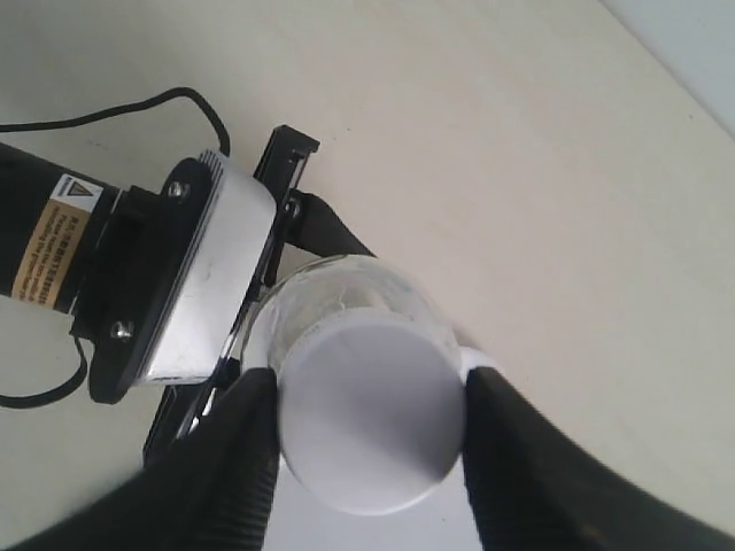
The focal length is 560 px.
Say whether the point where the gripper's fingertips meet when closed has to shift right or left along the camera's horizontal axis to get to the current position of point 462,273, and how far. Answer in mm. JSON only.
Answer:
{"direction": "right", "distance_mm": 60}

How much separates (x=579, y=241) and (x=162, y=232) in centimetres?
28.6

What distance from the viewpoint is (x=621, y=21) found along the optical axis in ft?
1.381

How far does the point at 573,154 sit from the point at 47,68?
1.160ft

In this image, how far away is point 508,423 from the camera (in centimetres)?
8.5

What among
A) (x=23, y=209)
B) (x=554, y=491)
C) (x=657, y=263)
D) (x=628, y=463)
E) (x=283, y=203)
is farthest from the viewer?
(x=657, y=263)

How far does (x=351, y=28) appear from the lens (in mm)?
399

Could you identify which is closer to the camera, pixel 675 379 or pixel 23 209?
pixel 23 209

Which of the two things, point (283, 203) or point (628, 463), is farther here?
point (628, 463)

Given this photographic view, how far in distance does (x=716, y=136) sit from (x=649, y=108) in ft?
0.171

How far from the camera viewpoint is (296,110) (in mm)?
379

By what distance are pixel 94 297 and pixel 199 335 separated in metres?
0.066

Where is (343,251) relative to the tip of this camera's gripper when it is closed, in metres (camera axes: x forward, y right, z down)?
(0.132, -0.011, -0.034)

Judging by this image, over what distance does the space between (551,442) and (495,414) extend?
0.037ft

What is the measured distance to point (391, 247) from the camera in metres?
0.362

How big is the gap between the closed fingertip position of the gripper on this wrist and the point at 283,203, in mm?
140

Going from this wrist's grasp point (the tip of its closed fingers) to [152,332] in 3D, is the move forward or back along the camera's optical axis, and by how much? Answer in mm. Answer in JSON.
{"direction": "forward", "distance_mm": 49}

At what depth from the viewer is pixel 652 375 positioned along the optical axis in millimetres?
358

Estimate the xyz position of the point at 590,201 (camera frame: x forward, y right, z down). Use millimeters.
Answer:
(385, 152, -35)

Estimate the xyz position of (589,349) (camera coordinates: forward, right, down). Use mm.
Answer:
(358, 141, 61)

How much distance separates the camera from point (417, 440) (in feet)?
0.286

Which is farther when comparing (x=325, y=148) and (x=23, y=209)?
(x=325, y=148)

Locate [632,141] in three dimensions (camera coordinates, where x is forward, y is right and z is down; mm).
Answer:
(400, 187, -78)

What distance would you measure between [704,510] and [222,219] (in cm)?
33.9

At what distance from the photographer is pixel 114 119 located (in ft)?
1.198

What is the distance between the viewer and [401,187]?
373mm

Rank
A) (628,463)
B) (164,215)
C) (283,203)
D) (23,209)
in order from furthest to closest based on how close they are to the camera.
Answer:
(628,463), (283,203), (23,209), (164,215)
